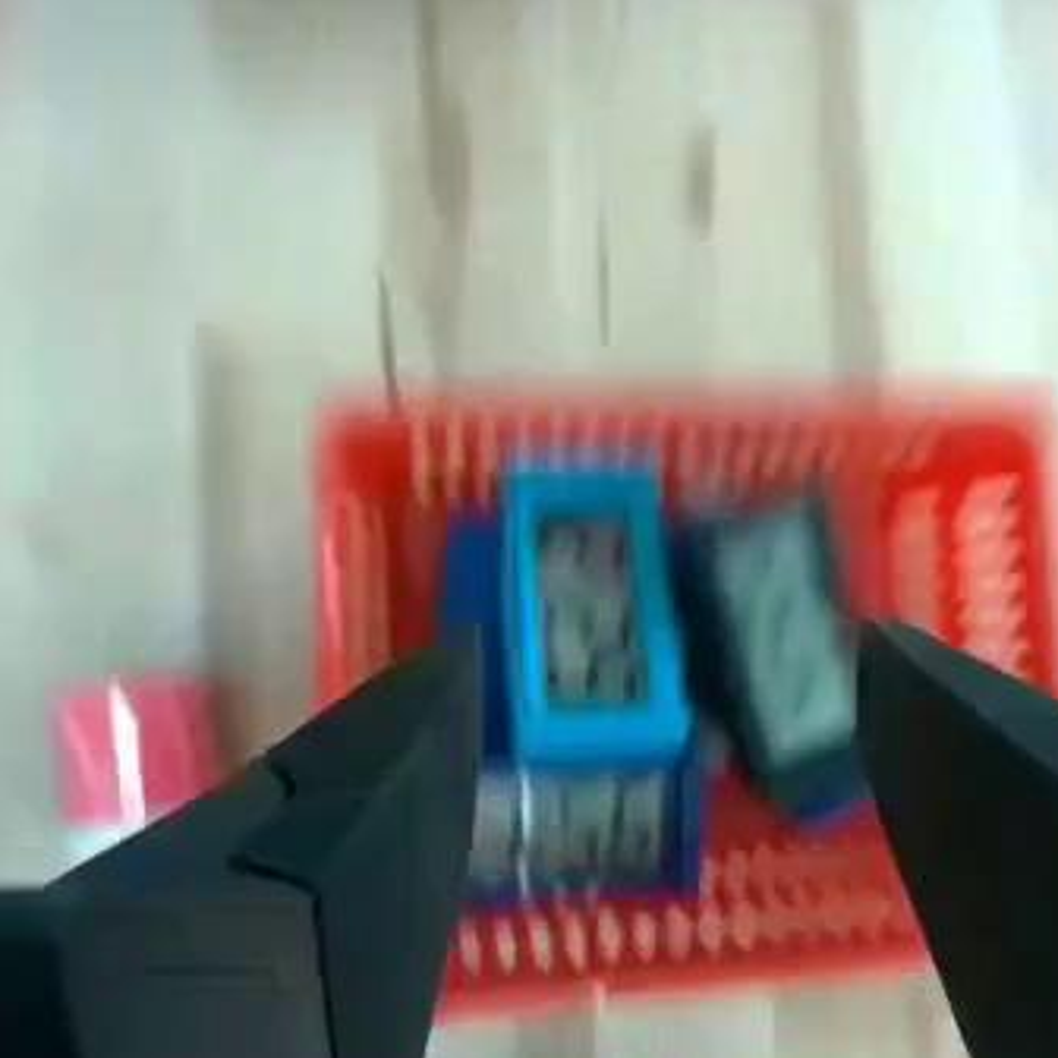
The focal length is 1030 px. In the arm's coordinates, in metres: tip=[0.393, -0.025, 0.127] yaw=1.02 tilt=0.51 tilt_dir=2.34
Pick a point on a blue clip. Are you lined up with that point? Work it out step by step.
Blue clip: pixel (596, 643)
Spot straight below the gripper: (575, 657)
Error right in the picture ≈ 0.004 m
Error up in the picture ≈ 0.003 m
Picture right, in the arm's axes = (cos(yaw), sin(yaw)) = (cos(1.02), sin(1.02)) = (0.523, 0.852)
Picture up, in the arm's axes = (-sin(yaw), cos(yaw)) = (-0.852, 0.523)
Move = error right · picture right + error up · picture up = 0.004 · (0.523, 0.852) + 0.003 · (-0.852, 0.523) = (0.000, 0.005) m
Goal = tip + move = (0.393, -0.025) + (0.000, 0.005) = (0.393, -0.020) m
Length of the move = √(0.000² + 0.005²) = 0.005 m
Lined up (within 0.02 m)? 0.005 < 0.02, so yes
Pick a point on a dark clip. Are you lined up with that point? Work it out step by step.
Dark clip: pixel (782, 684)
Spot straight below the gripper: (575, 657)
Error right in the picture ≈ 0.042 m
Error up in the picture ≈ -0.006 m
Picture right, in the arm's axes = (cos(yaw), sin(yaw)) = (cos(1.02), sin(1.02)) = (0.523, 0.852)
Picture up, in the arm's axes = (-sin(yaw), cos(yaw)) = (-0.852, 0.523)
Move = error right · picture right + error up · picture up = 0.042 · (0.523, 0.852) + (-0.006) · (-0.852, 0.523) = (0.027, 0.033) m
Goal = tip + move = (0.393, -0.025) + (0.027, 0.033) = (0.420, 0.008) m
Length of the move = √(0.027² + 0.033²) = 0.043 m
Lined up (within 0.02 m)? 0.043 ≥ 0.02, so no
